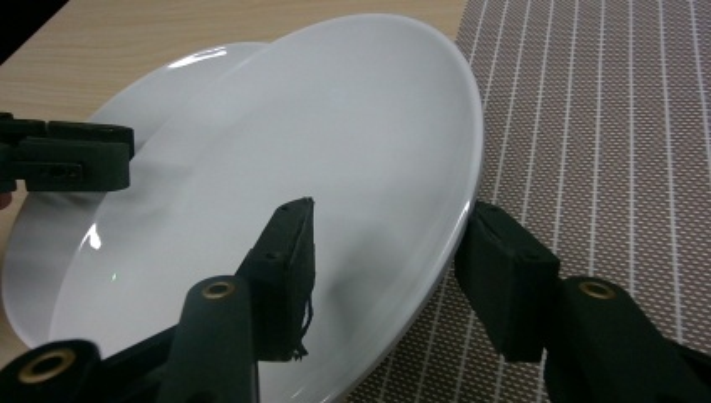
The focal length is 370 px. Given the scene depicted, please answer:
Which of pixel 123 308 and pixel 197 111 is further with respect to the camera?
pixel 197 111

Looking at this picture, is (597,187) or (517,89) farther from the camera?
(517,89)

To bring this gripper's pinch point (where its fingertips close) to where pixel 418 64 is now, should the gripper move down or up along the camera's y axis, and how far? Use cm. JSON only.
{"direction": "up", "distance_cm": 5.7}

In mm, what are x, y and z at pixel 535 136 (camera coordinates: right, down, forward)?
(86, -30, 172)

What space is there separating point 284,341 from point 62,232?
18.8cm

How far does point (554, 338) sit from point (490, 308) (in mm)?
13

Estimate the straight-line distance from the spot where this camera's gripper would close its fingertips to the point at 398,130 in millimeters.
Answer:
41

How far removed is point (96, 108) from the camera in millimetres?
305

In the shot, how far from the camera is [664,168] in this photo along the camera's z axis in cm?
14.7

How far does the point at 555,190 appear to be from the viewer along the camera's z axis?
0.156 m

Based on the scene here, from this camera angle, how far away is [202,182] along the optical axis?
0.196m

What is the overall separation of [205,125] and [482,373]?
186mm

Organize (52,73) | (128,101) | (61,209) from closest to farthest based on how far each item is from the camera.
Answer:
1. (61,209)
2. (128,101)
3. (52,73)

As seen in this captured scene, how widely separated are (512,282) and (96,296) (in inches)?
7.26

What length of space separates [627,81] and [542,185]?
7.2 cm

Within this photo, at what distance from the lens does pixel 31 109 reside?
33.6cm

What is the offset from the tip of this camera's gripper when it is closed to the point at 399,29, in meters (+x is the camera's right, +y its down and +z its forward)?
(0.009, -0.076, 0.034)

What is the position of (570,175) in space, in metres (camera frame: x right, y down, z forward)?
(0.094, -0.011, 0.157)

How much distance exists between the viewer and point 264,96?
198mm

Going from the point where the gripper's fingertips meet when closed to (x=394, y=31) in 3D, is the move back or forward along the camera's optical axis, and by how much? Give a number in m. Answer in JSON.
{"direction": "forward", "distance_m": 0.037}

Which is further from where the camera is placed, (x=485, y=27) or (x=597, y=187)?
(x=485, y=27)

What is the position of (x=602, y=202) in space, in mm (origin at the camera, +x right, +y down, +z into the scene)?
(101, 1, 148)

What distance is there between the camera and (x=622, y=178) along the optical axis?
0.492 ft

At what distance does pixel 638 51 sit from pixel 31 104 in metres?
0.476

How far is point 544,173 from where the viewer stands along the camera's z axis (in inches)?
6.35

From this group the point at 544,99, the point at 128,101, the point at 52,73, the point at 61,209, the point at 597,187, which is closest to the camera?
the point at 597,187

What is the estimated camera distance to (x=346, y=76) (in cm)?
17.0
